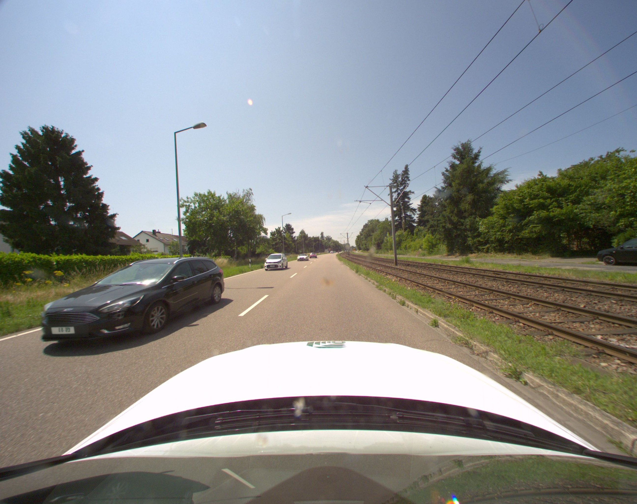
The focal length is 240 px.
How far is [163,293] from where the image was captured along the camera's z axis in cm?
522

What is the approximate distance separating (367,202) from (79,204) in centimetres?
2836

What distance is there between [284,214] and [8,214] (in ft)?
99.8

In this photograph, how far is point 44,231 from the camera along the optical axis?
21.1 metres

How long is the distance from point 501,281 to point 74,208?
36384 millimetres

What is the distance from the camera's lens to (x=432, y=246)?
40577 mm

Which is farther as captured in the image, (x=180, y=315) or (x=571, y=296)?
(x=571, y=296)

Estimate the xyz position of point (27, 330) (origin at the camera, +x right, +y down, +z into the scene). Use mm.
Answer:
(-6403, 1700, 5165)

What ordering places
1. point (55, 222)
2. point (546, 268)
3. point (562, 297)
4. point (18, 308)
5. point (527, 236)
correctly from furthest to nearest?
point (55, 222), point (527, 236), point (546, 268), point (18, 308), point (562, 297)

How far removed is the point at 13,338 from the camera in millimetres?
4631

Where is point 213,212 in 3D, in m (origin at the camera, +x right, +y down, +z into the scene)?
(-14.39, -4.90, 31.29)

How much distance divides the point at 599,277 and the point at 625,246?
701 centimetres

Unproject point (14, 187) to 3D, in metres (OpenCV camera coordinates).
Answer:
(-28.63, -5.79, 22.12)

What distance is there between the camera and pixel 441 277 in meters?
10.9

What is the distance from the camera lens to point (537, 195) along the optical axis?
19189 millimetres

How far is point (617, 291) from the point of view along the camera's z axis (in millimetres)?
6689

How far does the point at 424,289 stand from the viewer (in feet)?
28.4

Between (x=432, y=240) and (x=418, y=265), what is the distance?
24171mm

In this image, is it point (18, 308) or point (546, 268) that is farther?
point (546, 268)

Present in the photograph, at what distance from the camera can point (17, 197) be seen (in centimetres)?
2144

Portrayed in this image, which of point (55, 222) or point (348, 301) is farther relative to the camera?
point (55, 222)

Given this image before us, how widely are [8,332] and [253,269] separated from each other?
56.8ft

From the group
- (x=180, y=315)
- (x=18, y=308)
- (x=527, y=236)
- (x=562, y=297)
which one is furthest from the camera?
(x=527, y=236)
